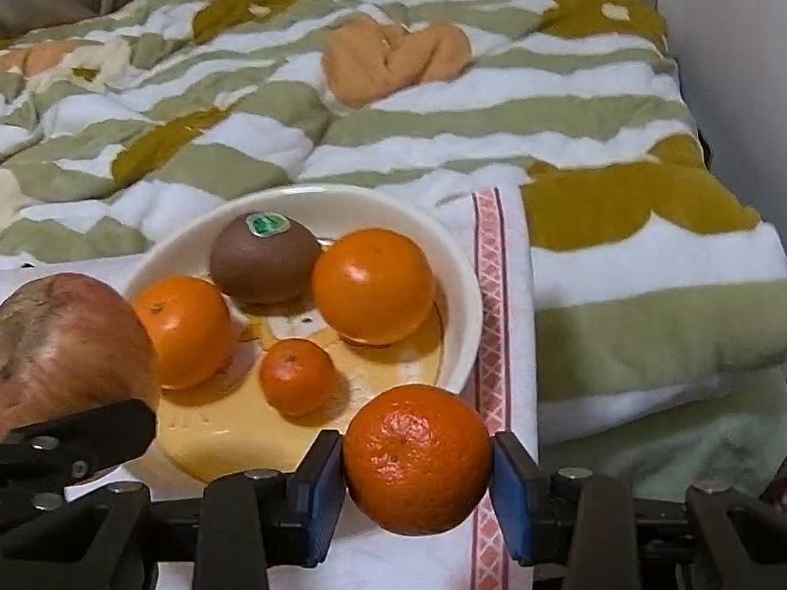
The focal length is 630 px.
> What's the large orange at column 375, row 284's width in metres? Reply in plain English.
The large orange at column 375, row 284: about 0.057 meters.
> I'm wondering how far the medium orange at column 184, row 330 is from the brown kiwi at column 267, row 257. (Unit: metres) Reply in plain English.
Looks like 0.060 meters.
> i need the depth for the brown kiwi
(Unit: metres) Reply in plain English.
Around 0.320 meters.
